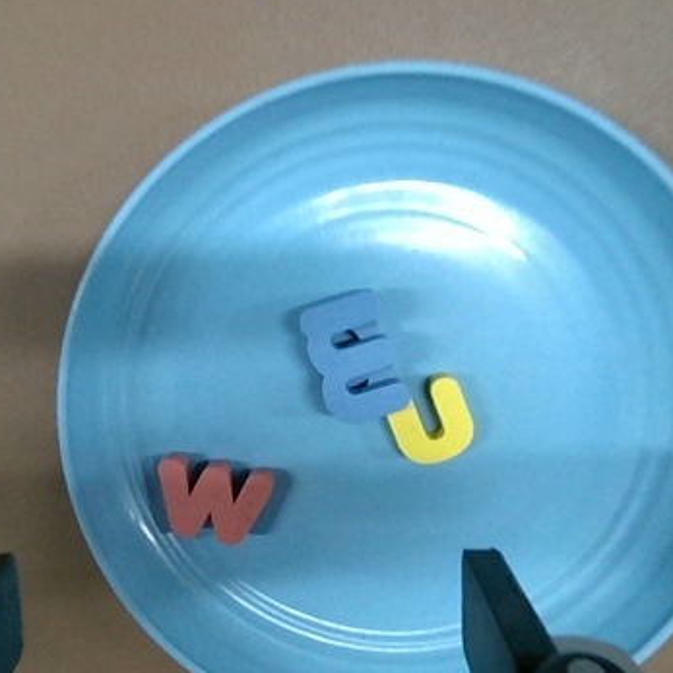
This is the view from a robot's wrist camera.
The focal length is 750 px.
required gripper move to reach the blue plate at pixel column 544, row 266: right: 3.4 inches, up: 2.3 inches, forward: 2.6 inches
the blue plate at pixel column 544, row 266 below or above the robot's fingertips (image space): above
